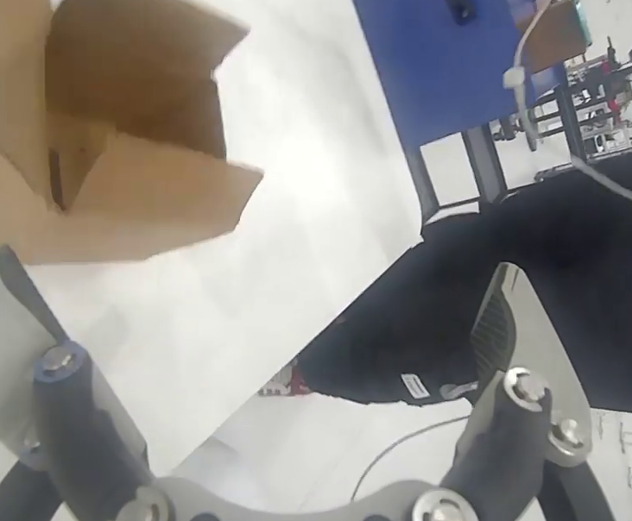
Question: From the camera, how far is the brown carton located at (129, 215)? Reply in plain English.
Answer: 6.0 in.

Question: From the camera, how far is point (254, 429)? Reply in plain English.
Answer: 45.7 in.

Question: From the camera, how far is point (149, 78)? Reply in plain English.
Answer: 7.5 in.

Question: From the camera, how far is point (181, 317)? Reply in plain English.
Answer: 10.1 in.

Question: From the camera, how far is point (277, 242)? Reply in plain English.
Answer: 13.2 in.

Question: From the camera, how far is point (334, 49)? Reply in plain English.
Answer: 18.1 in.

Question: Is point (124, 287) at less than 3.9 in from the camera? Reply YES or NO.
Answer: NO.

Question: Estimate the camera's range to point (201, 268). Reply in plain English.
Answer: Maybe 10.8 in.

